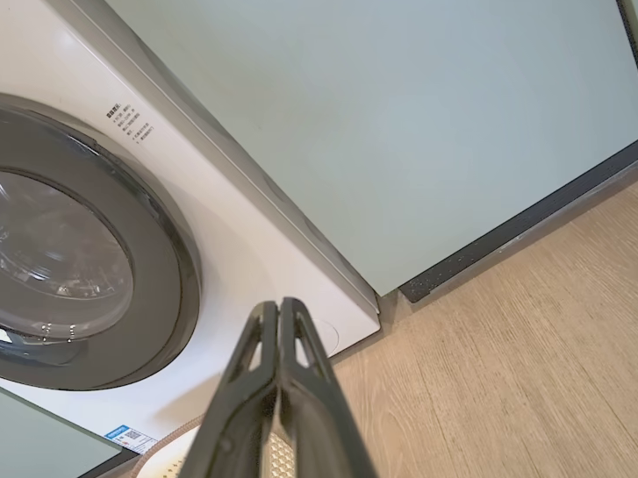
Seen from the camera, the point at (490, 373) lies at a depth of 58.8 centimetres.
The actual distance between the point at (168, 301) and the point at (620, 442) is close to 54.5 centimetres.
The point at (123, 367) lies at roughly 65.7 centimetres from the camera.
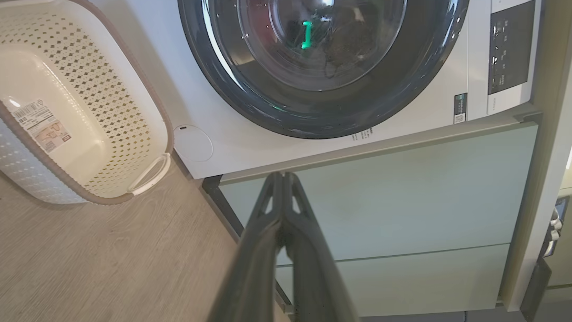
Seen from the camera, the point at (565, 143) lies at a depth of 51.4 centimetres.
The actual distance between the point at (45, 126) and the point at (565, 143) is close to 101.4 centimetres.
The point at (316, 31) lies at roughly 49.0 centimetres from the camera.
